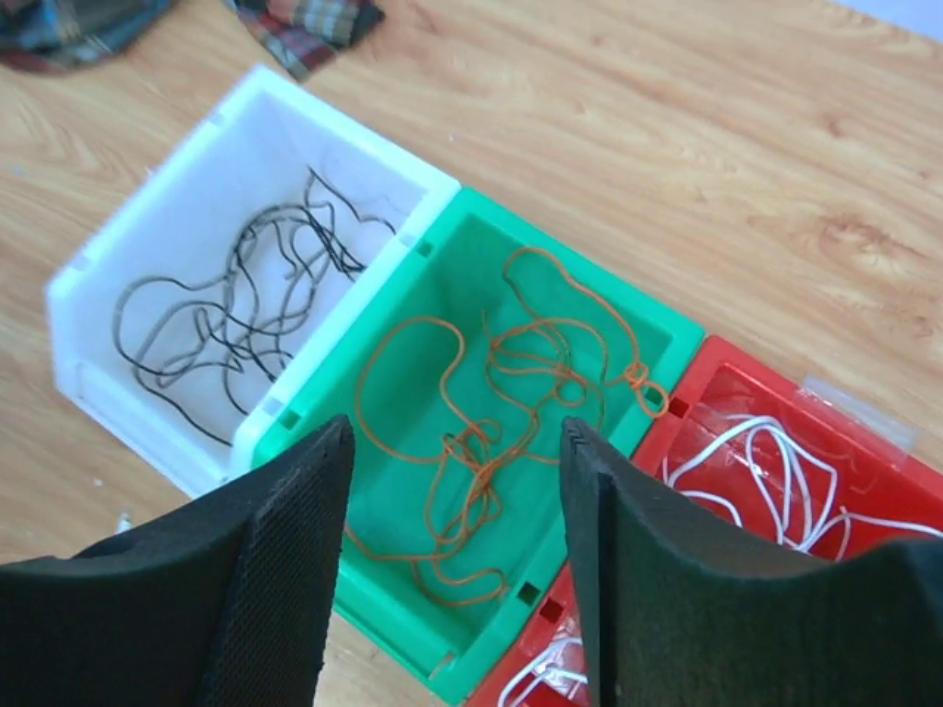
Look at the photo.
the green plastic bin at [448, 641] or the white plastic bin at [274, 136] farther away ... The white plastic bin
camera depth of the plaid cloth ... 38.7 cm
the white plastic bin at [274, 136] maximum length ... 18.2 cm
